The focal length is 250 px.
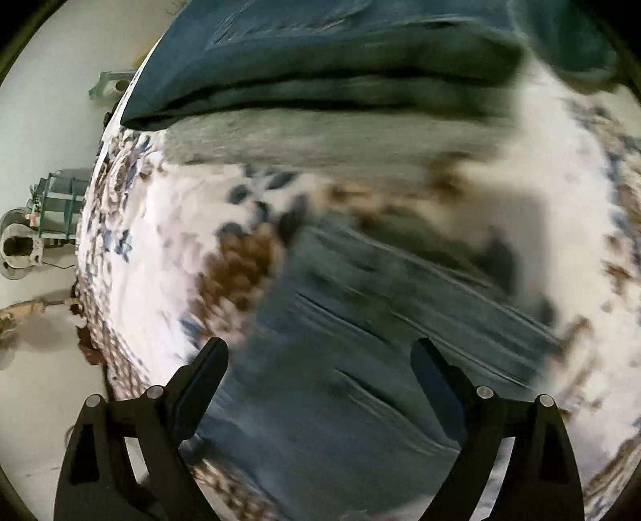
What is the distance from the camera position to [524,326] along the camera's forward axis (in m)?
0.151

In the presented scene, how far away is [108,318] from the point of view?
388mm
